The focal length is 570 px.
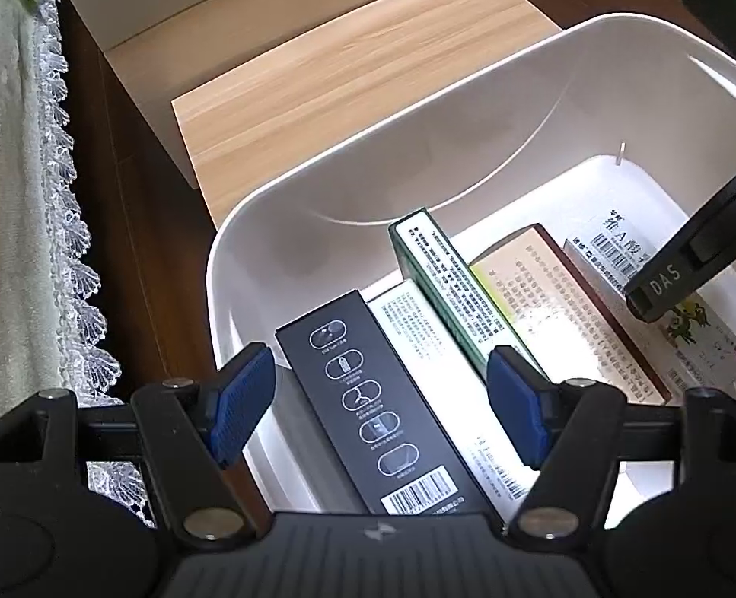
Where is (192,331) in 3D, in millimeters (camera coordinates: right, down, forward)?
(-188, 38, 595)

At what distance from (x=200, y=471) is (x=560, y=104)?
28.4 centimetres

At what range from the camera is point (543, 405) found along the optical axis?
0.102 m

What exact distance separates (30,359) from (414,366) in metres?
0.274

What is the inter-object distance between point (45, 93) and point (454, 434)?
0.637 meters

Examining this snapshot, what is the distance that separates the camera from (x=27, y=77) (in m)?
0.568

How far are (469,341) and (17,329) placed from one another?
12.01 inches

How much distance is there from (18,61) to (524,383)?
68.1 centimetres

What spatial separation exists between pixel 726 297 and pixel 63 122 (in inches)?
27.34

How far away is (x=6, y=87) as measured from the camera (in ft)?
1.560

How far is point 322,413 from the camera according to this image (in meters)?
0.239

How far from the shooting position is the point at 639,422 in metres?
0.088

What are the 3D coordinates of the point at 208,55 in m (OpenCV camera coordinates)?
(-0.140, -0.206, 0.447)

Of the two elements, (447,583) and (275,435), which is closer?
(447,583)

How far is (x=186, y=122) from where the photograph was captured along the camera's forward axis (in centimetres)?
44.5

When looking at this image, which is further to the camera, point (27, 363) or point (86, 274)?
point (86, 274)

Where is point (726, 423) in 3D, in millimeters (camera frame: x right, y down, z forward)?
(60, 23, 81)

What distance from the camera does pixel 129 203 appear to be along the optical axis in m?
0.710

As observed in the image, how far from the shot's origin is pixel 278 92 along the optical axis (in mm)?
438

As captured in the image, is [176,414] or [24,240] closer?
[176,414]

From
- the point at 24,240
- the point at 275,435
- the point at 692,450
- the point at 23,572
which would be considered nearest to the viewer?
the point at 23,572

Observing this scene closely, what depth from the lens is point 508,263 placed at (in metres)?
0.255

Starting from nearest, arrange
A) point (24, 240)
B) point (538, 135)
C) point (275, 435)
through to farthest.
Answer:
point (275, 435), point (538, 135), point (24, 240)
